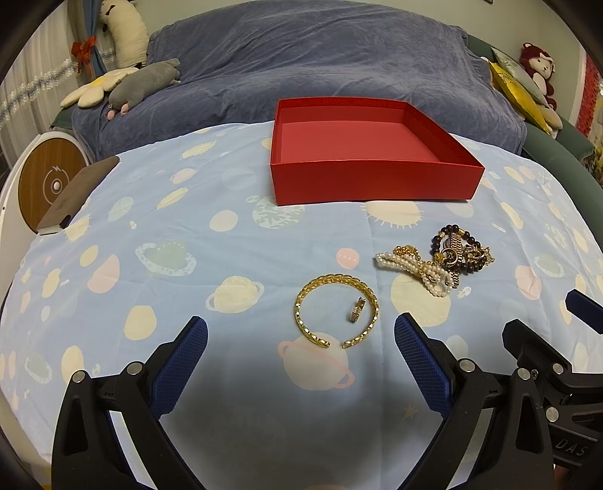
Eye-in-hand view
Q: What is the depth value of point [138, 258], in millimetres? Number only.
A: 195
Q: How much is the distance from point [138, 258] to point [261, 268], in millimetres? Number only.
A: 133
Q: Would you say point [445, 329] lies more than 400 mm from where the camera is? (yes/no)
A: no
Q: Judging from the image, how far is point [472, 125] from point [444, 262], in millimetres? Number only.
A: 936
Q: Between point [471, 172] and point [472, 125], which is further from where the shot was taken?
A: point [472, 125]
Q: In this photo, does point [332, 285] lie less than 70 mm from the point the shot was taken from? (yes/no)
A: no
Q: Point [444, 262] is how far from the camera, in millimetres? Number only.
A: 180
